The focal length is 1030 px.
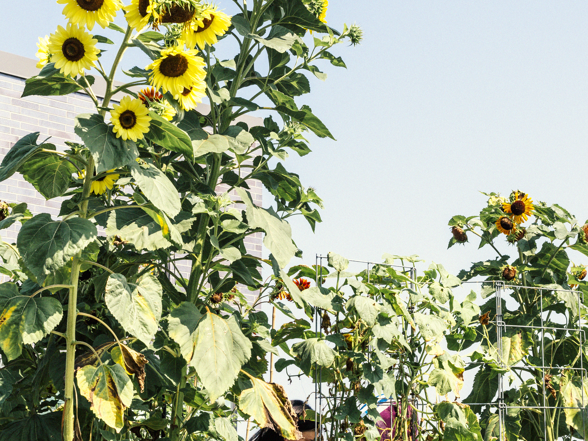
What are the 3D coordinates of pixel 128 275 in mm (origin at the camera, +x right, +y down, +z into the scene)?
(-531, 177, 3315)

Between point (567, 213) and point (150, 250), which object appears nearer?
point (150, 250)

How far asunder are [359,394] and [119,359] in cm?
118

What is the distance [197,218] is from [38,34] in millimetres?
724

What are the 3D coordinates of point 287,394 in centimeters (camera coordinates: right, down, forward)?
(-2, 58, 342)

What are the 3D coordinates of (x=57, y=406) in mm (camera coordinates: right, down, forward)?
(-848, 669, 3704)

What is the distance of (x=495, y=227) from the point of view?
4633mm

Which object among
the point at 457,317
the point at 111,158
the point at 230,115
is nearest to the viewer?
the point at 111,158

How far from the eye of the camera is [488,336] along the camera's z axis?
4609mm

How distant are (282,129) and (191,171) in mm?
335

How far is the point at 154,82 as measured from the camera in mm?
2948

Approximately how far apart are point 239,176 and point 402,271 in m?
0.85

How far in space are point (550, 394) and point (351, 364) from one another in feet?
3.83

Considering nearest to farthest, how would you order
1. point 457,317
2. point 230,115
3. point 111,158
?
point 111,158 → point 230,115 → point 457,317

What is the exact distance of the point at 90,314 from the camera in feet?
10.2

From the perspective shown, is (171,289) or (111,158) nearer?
(111,158)

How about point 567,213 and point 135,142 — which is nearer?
point 135,142

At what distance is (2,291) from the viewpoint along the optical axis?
2975mm

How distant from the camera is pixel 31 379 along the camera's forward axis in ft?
10.6

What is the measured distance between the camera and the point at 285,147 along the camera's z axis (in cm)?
345

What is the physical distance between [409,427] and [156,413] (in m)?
1.01

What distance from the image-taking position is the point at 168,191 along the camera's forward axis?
2.89 meters

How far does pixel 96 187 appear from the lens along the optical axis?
2978mm
